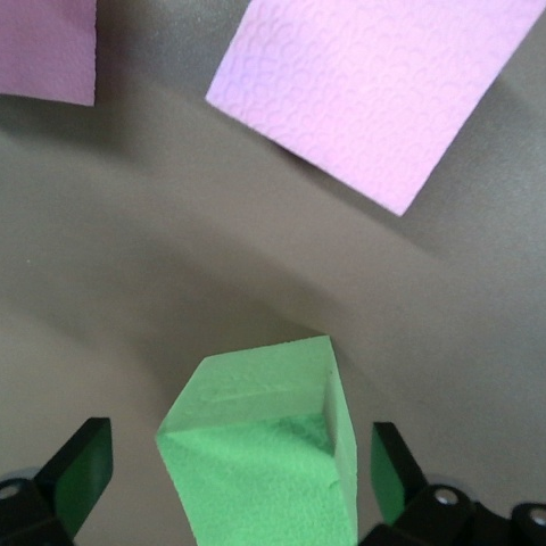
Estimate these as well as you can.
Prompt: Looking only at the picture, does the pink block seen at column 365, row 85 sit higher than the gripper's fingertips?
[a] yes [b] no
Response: a

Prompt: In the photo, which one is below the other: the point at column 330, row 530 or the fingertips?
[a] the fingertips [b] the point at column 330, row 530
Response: b

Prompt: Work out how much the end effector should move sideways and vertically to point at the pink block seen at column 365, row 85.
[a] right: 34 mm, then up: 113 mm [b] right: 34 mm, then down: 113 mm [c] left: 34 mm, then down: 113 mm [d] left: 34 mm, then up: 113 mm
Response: a

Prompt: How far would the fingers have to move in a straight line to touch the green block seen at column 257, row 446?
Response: 22 mm

